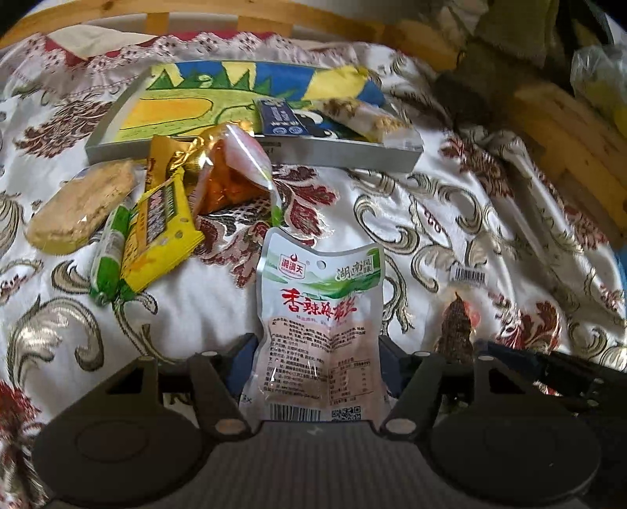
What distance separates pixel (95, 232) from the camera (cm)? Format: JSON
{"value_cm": 15.8}
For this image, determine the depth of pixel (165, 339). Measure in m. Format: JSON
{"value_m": 0.131}
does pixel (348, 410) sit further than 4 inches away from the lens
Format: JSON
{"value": true}
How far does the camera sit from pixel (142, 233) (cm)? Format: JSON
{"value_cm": 15.3}
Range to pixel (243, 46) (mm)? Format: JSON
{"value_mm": 373}
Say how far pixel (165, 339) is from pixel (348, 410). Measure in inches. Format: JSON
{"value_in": 3.9}
